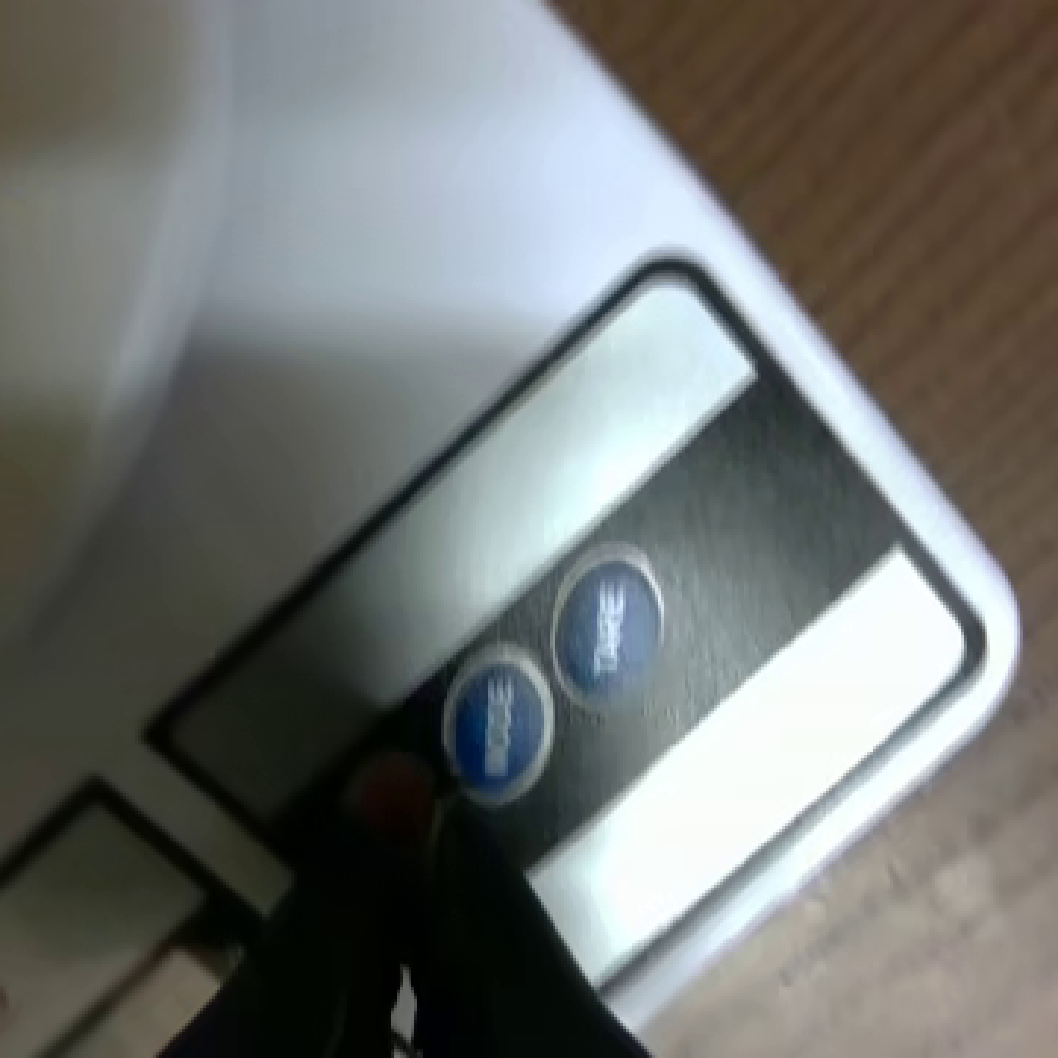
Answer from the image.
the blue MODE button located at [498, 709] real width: 1.0 cm
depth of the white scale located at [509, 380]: 8.7 cm
